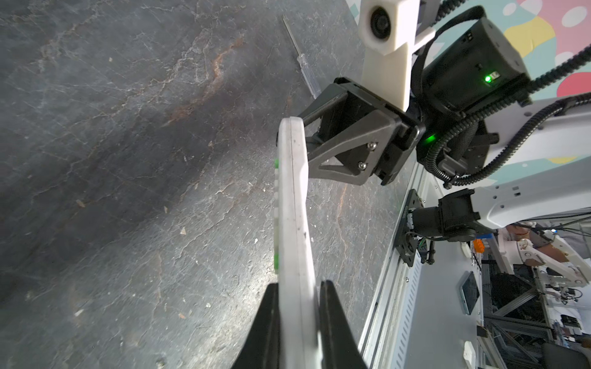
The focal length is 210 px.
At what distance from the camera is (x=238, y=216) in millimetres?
229

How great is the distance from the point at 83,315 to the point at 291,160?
17.5cm

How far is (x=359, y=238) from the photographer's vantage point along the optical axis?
365mm

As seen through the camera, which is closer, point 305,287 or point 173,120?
point 305,287

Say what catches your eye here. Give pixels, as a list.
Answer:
- clear-handled screwdriver [304,64]

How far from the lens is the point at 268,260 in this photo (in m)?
0.24

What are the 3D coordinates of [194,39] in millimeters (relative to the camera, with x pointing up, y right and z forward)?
(152, -124, 242)

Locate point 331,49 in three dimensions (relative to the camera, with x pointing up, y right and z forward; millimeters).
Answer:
(267, 71, 455)

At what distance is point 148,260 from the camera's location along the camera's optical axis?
170mm

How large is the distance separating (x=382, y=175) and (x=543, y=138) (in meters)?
0.18

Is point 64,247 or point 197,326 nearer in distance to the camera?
point 64,247

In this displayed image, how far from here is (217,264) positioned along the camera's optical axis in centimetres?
20.3

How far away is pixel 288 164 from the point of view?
0.12 m

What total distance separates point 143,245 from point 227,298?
88 mm

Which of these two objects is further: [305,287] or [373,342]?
[373,342]

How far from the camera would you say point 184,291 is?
0.18 meters

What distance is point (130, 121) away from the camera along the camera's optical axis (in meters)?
0.18

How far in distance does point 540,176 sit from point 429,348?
0.37m
